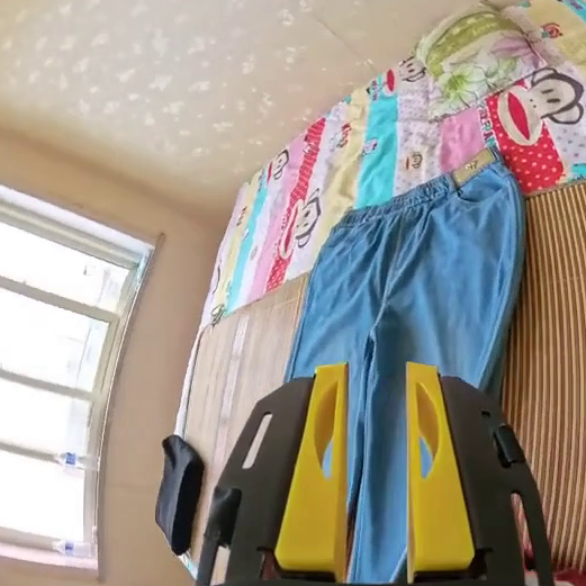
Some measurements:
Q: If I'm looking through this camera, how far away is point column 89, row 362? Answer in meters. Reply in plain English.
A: Point column 89, row 362 lies at roughly 1.605 meters from the camera.
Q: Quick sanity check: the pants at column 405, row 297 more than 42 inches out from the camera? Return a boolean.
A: false
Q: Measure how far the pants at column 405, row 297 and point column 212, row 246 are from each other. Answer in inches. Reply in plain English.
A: The actual distance between the pants at column 405, row 297 and point column 212, row 246 is close to 65.2 inches.
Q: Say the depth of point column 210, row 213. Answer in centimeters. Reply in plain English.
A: The camera sees point column 210, row 213 at a depth of 193.5 centimeters.
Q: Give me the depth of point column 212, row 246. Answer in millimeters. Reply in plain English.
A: Point column 212, row 246 sits 1952 millimeters from the camera.
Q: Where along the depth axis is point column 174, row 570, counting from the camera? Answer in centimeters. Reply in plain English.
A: The estimated depth of point column 174, row 570 from the camera is 125.8 centimeters.
